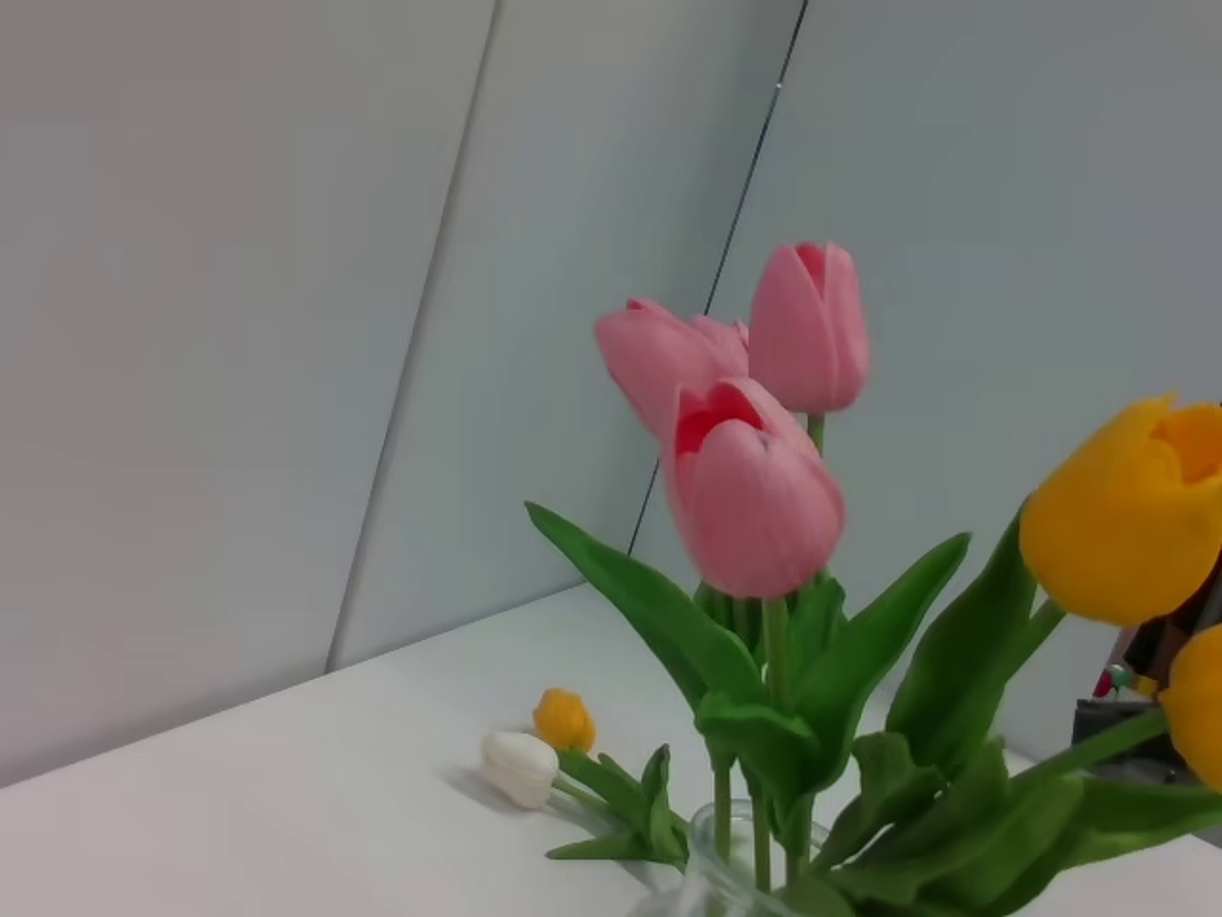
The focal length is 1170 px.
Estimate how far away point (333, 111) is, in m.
0.58
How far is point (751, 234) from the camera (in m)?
1.05
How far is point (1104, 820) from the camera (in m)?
0.28
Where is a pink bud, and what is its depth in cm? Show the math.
Pixel: (808, 325)
Edge pixels: (809, 243), (809, 413)
Size in pixels = 413 - 243 = 170 px
Actual size ≈ 4.7 cm
Distance = focal length · actual size / size in pixels = 1170 · 4.7 / 170 = 32.3 cm
